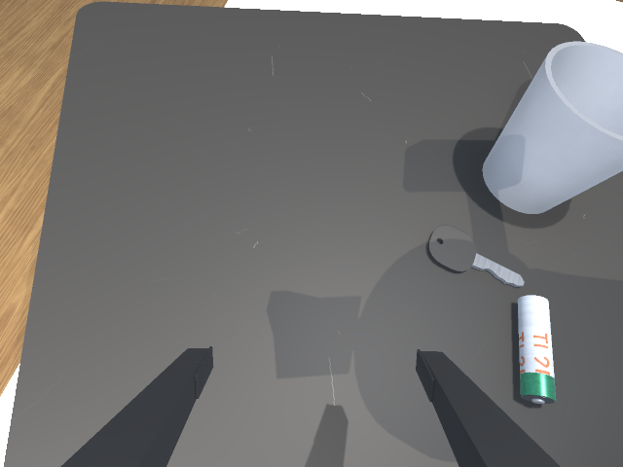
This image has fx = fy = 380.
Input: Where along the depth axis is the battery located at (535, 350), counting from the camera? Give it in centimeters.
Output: It's 18.4 cm away.
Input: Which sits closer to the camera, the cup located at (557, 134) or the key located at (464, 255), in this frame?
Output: I'd say the cup.
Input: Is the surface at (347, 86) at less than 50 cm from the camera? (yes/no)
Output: yes
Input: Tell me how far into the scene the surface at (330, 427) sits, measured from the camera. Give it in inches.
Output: The depth is 6.5 in.
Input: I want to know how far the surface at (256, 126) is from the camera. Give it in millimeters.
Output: Roughly 240 mm from the viewpoint.
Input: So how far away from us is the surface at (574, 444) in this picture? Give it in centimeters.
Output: About 17.9 cm from the camera.
